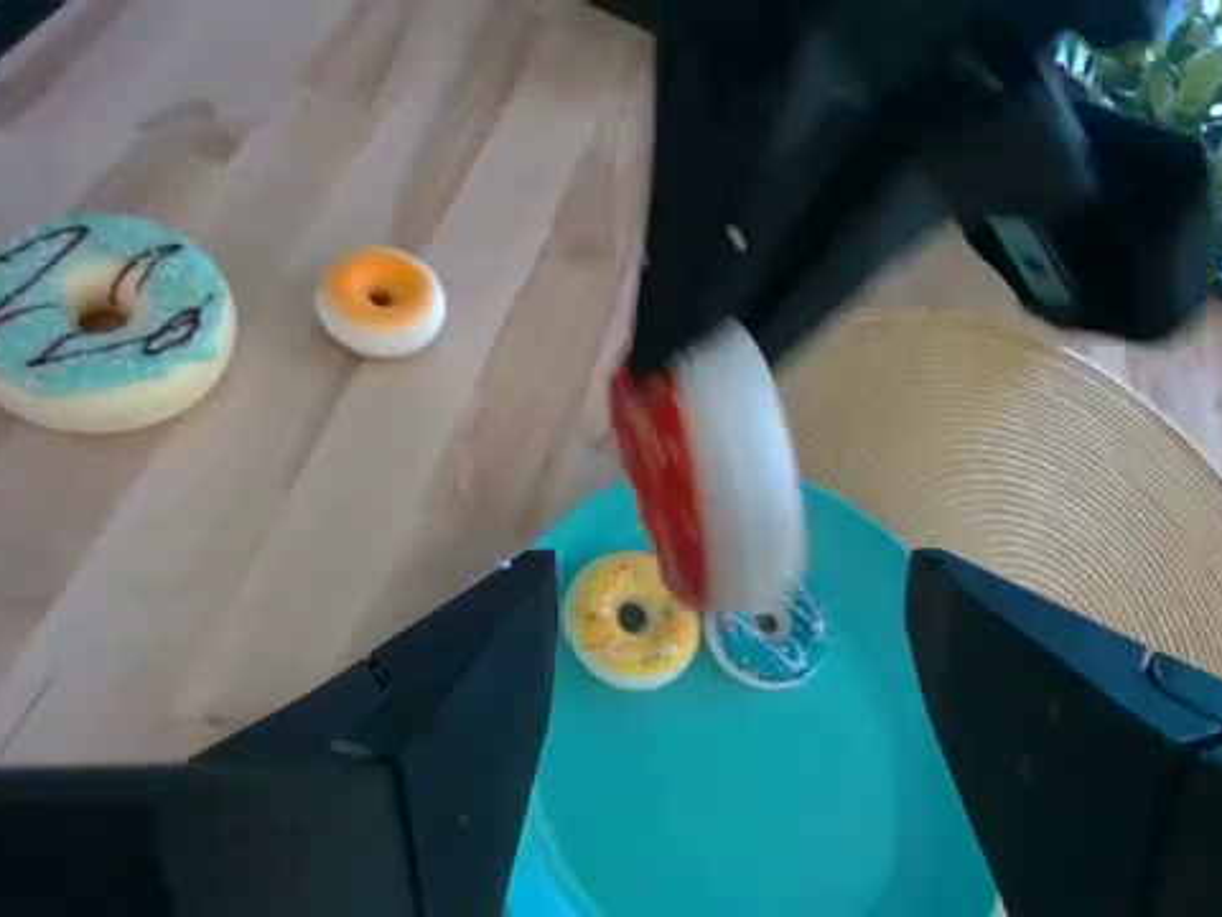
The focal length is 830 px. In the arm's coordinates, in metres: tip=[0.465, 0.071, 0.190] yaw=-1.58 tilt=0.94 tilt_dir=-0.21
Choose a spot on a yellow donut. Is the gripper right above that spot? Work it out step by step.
Yellow donut: pixel (625, 620)
Going straight down, the gripper lands at: (716, 639)
Error right in the image ≈ 0.020 m (measured in the arm's xy plane; from this camera angle, the point appears left of the landing spot)
Error up in the image ≈ 0.063 m
Image right, in the arm's axes = (cos(yaw), sin(yaw)) = (cos(-1.58), sin(-1.58)) = (-0.009, -1.000)
Image up, in the arm's axes = (-sin(yaw), cos(yaw)) = (1.000, -0.009)
Move = error right * image right + error up * image up = 0.020 * (-0.009, -1.000) + 0.063 * (1.000, -0.009) = (0.063, -0.021) m
New position = tip + move = (0.465, 0.071) + (0.063, -0.021) = (0.528, 0.050) m
Distance to move = sqrt(0.063^2 + (-0.021)^2) = 0.066 m
Lined up (within 0.02 m)? 0.066 >= 0.02, so no
